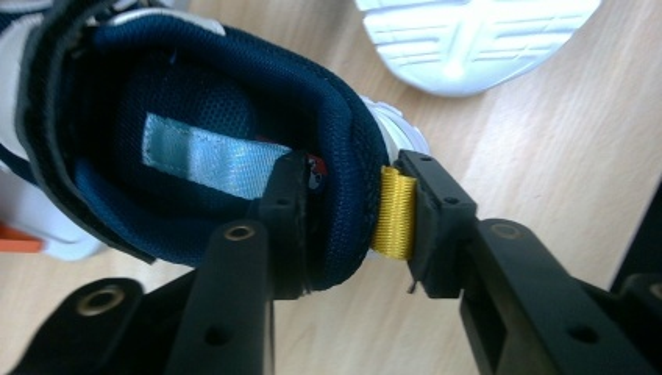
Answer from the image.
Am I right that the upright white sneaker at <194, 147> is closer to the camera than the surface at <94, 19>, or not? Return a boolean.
false

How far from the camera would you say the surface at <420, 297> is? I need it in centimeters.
17.5 cm

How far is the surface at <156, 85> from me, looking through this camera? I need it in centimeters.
9.8 cm

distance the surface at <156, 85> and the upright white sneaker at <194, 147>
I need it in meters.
0.021 m

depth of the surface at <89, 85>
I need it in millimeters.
93 mm

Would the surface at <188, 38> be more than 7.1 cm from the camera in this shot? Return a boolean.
true

